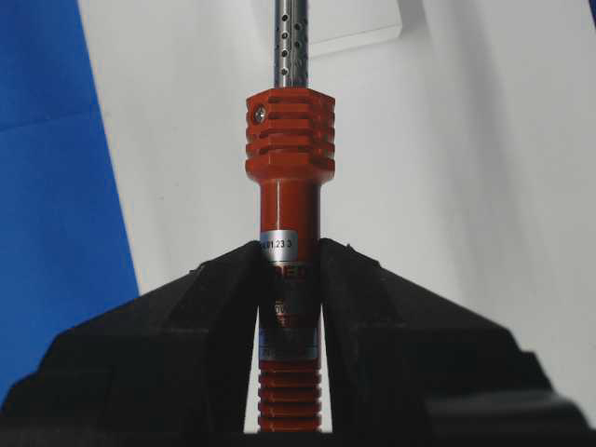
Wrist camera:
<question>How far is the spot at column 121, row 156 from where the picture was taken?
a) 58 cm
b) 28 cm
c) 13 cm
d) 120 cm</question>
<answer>b) 28 cm</answer>
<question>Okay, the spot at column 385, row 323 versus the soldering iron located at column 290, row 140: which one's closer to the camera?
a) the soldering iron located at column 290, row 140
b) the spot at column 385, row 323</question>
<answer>b) the spot at column 385, row 323</answer>
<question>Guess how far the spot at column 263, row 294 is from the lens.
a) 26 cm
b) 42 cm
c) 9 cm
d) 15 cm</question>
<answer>d) 15 cm</answer>
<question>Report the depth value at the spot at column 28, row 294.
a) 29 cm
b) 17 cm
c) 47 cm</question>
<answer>a) 29 cm</answer>
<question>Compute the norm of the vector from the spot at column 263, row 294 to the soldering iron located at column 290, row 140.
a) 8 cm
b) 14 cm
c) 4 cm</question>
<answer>c) 4 cm</answer>
